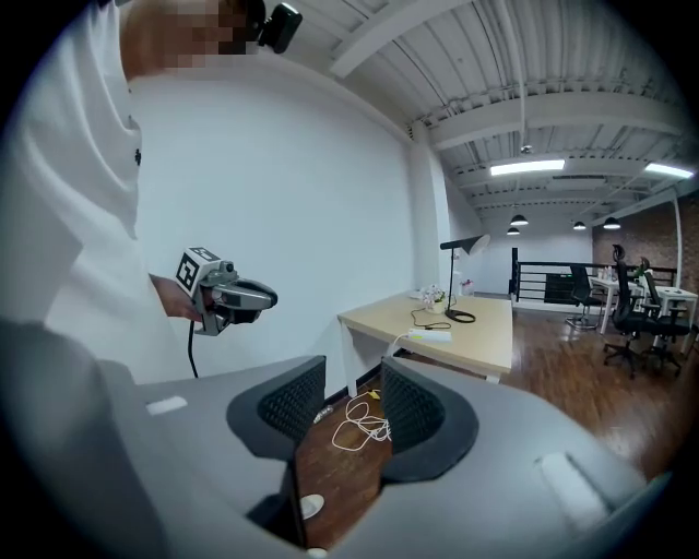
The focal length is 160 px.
shallower of the point at <208, 205> and the point at <352, 337>	the point at <208, 205>
nearest pick (the point at <280, 159>, the point at <364, 146>)	the point at <280, 159>
the point at <346, 323> camera depth	1.081 metres
the point at <339, 355> distance from viewpoint	1.164 metres
straight-line distance the point at <208, 205> to the point at <352, 337>	1.229 metres
